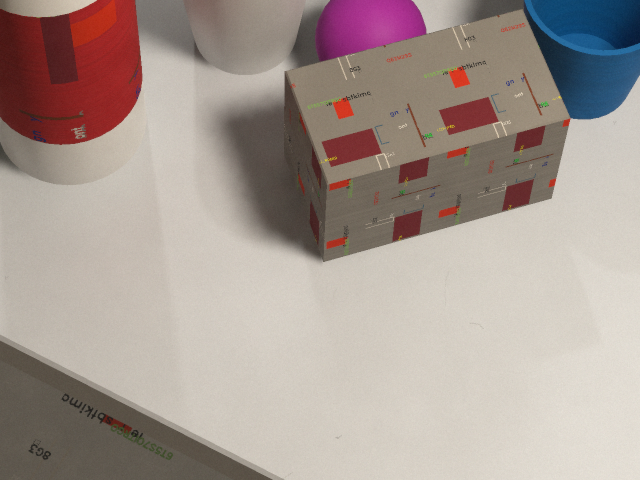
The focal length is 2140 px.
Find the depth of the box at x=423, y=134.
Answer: It's 39.4 in away.
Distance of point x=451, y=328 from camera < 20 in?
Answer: No.
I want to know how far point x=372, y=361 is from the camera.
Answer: Point x=372, y=361 sits about 40.7 in away.
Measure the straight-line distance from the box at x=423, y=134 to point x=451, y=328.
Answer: About 4.0 in apart.
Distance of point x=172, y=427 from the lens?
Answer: Somewhere near 40.0 in.
